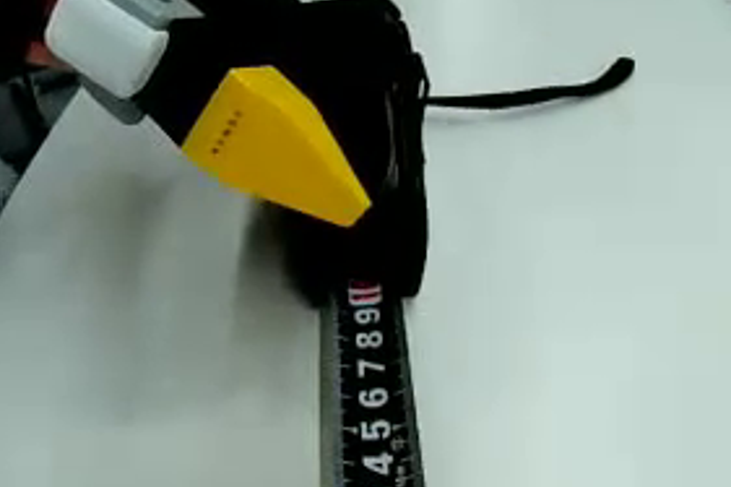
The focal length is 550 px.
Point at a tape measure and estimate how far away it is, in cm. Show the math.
Location: (375, 477)
Edges: (332, 458), (417, 448)
Apparent span = √((417 − 332)² + (458 − 448)²) = 86 px
Physical span ≈ 2.0 cm
Distance = focal length × physical span ÷ apparent span = 550 × 2.0 ÷ 86 = 12.8 cm
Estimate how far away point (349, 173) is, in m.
0.136
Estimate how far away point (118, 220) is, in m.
0.229
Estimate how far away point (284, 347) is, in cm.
18.2
